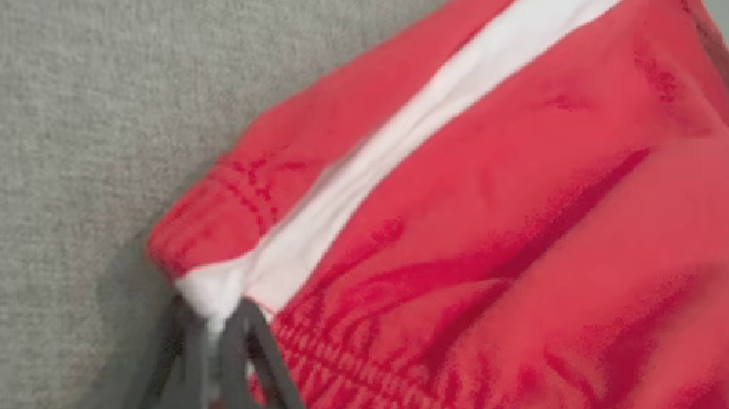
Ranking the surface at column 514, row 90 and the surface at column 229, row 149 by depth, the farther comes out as the surface at column 514, row 90.
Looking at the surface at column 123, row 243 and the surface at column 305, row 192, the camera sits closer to the surface at column 123, row 243.
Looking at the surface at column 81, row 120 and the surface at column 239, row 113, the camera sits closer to the surface at column 81, row 120.
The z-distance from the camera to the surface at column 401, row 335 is 124 millimeters.
